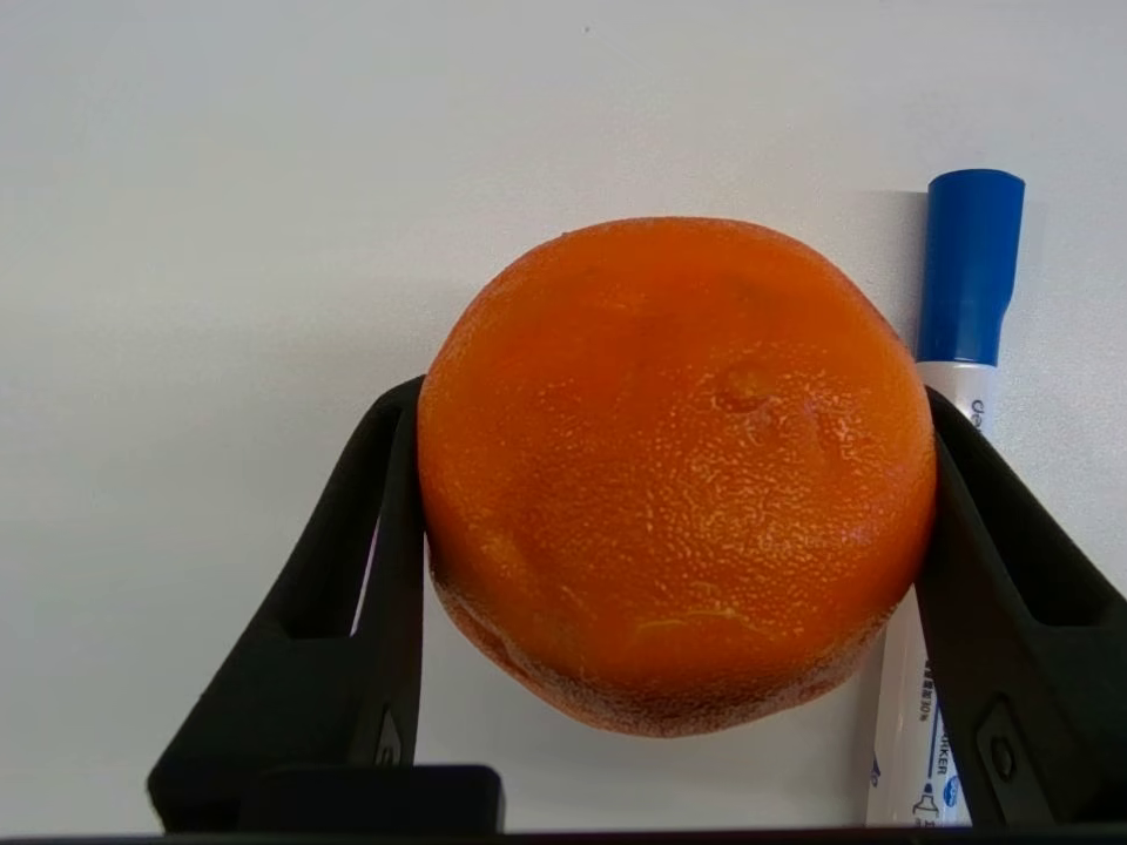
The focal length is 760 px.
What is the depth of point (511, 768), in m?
0.174
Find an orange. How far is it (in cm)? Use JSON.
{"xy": [677, 459], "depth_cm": 8.2}
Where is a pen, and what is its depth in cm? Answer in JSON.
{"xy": [976, 197], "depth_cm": 15.6}
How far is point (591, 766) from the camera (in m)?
0.173
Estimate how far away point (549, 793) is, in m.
0.173
